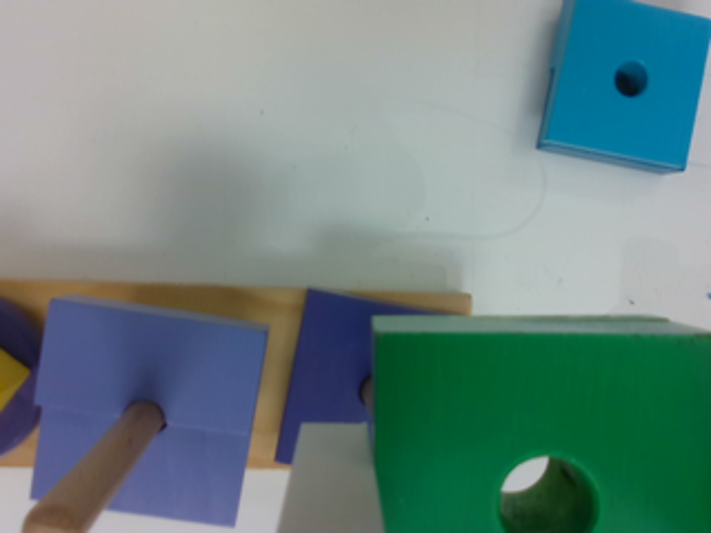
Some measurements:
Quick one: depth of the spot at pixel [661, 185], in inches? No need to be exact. I'd estimate 14in.
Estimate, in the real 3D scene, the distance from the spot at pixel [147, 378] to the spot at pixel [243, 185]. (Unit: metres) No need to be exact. Around 0.12m.
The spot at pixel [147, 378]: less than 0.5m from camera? yes
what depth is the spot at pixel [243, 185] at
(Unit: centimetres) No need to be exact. Roughly 34cm from the viewpoint.
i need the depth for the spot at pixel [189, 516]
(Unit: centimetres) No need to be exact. The camera is 26cm from the spot at pixel [189, 516].
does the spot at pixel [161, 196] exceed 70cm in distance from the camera no
